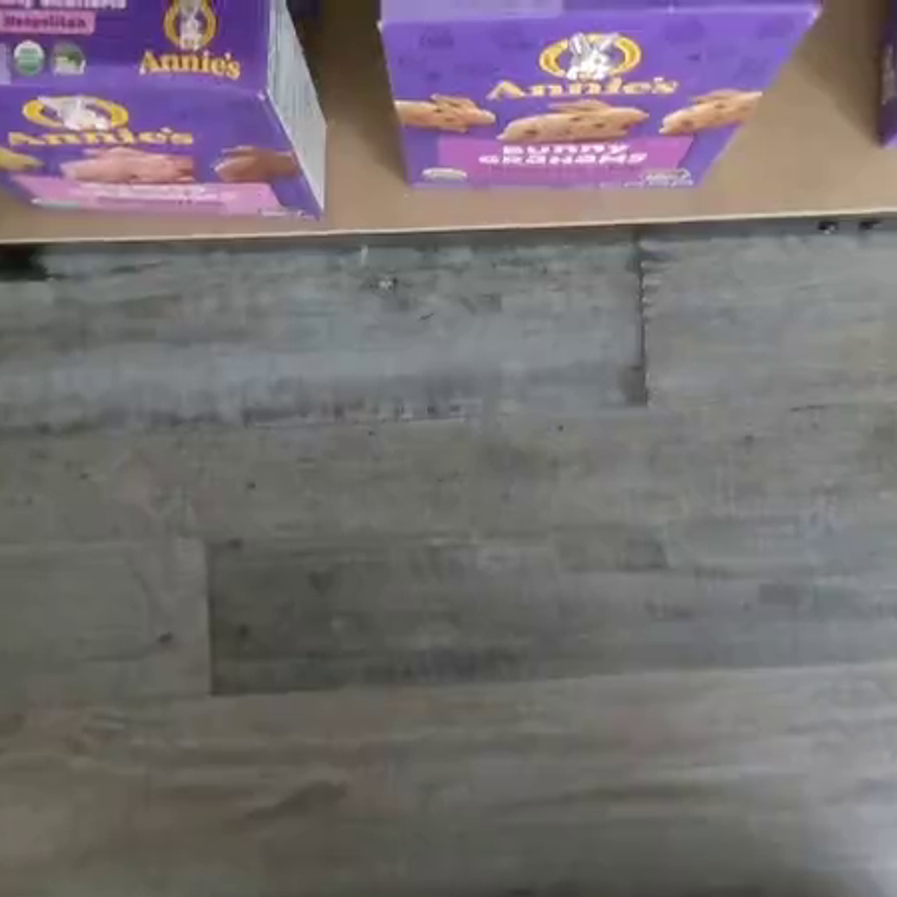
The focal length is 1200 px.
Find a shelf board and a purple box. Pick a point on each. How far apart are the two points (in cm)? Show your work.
Shelf board: pixel (808, 158), depth ≈ 57.6 cm
Purple box: pixel (514, 90), depth ≈ 43.8 cm
Offset in the image plane ≈ 14.8 cm
Depth offset = 57.6 - 43.8 = 13.8 cm
Straight-line distance = √(offset in the image plane² + depth offset²) = √(14.8² + 13.8²) = 20.2 cm
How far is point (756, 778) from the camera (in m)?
0.640
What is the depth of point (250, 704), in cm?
64.6
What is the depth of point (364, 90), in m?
0.578
